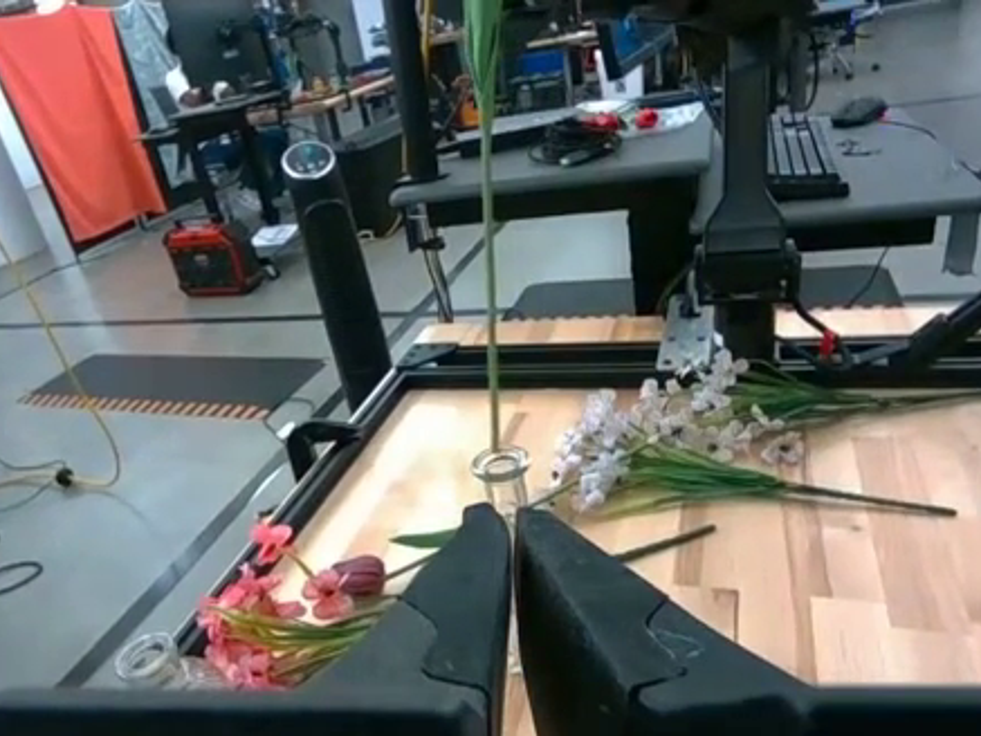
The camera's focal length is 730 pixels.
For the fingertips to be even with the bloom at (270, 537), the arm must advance 34.4 centimetres.
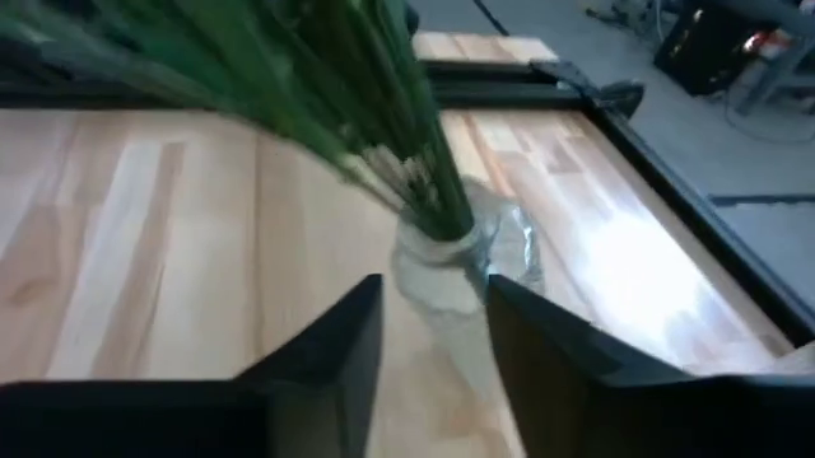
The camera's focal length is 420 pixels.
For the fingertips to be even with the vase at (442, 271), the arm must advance 2.3 centimetres.
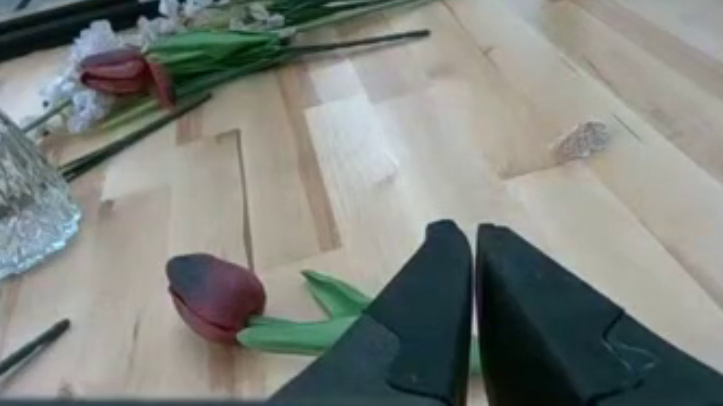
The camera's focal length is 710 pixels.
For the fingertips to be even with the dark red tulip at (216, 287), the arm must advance 15.8 centimetres.
